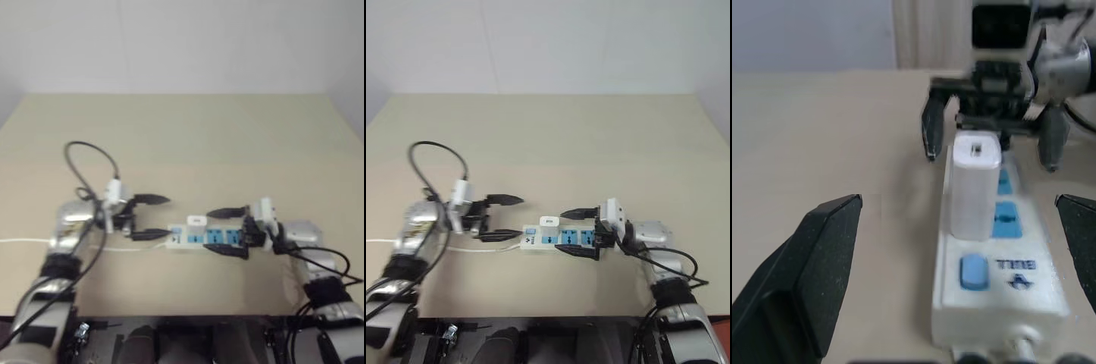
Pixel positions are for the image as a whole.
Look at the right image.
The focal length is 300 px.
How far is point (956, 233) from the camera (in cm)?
16.7
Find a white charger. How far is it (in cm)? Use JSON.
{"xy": [976, 184], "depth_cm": 14.8}
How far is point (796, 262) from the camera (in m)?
0.063
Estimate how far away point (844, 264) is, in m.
0.085
